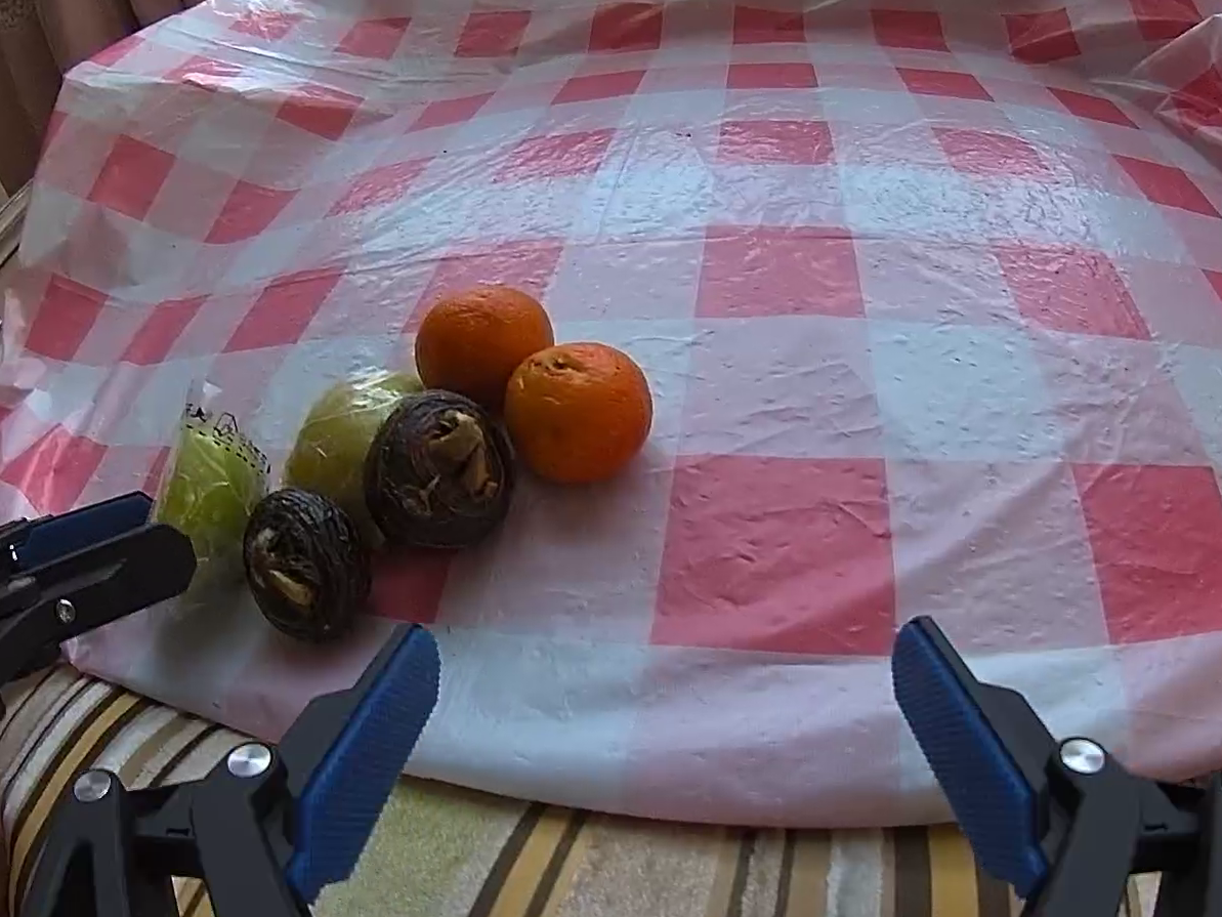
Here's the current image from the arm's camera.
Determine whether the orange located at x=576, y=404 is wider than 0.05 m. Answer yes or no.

No.

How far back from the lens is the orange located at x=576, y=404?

0.150 m.

